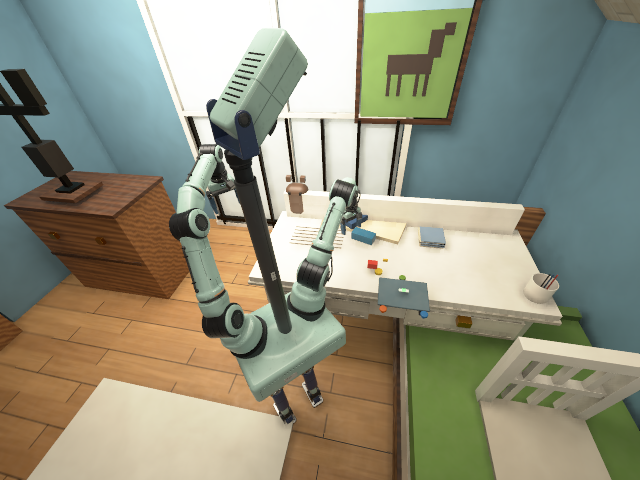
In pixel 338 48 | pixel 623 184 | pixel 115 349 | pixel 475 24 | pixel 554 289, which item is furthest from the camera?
pixel 115 349

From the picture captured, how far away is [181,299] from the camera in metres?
2.31

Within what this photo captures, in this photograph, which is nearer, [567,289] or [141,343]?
[567,289]

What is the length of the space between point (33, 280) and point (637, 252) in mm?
3974

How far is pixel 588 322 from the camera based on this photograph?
1460mm

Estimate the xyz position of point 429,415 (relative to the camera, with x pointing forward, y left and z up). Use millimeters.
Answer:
(1197, -473, -759)

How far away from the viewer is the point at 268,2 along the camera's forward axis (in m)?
1.73

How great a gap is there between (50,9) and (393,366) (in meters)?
3.56

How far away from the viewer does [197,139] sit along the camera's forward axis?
2.43 meters

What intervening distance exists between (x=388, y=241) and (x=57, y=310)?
271.9 centimetres

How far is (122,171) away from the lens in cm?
296.8

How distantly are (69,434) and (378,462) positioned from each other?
1.75m

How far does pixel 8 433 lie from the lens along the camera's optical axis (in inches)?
64.12

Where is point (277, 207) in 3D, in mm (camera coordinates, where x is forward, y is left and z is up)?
(2792, 428, 328)

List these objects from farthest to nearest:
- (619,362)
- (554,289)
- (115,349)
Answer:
1. (115,349)
2. (554,289)
3. (619,362)

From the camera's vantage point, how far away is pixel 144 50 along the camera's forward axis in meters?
2.12

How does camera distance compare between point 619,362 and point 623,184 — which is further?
point 623,184

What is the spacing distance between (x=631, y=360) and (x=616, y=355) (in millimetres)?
37

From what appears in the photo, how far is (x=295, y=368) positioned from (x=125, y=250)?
1700 millimetres

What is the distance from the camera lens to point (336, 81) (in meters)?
1.95

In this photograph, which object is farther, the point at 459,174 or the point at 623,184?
the point at 459,174

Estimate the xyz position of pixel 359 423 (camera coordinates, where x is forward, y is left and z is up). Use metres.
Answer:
(1.583, -0.226, -1.049)

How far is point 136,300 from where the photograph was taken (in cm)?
233.0
